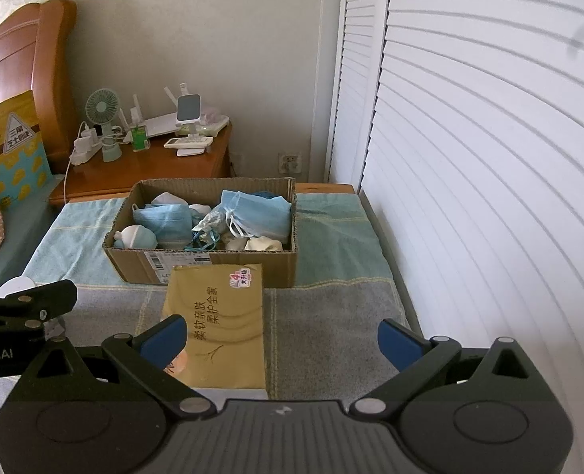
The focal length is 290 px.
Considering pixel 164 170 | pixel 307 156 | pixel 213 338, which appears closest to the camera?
pixel 213 338

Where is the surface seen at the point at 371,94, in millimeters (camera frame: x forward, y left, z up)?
(446, -133, 239)

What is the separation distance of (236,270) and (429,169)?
9.21 inches

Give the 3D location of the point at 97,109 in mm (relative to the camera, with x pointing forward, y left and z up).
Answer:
(639, 528, 360)

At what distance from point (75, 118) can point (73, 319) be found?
79.8 cm

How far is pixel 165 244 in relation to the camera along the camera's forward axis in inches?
14.04

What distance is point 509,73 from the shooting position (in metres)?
0.15

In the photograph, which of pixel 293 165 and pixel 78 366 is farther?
pixel 293 165

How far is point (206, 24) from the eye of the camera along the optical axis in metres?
0.71

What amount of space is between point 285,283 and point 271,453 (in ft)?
0.98

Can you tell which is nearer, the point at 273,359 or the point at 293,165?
the point at 273,359

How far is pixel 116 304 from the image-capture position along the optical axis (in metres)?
0.32

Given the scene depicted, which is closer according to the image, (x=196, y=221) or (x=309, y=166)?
(x=196, y=221)

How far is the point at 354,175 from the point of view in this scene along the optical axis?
573 mm

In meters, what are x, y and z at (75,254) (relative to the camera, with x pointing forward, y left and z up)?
(0.376, 0.338, -0.022)

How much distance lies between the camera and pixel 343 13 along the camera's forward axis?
0.67m

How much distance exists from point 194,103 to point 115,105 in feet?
0.76

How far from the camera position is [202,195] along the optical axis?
40.6cm

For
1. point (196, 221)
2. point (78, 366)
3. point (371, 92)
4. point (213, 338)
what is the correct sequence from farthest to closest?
point (371, 92)
point (196, 221)
point (213, 338)
point (78, 366)

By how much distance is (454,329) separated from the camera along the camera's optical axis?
0.827 ft

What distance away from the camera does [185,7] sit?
0.66 m

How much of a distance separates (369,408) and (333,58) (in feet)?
3.15

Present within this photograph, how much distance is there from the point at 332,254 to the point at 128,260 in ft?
0.83
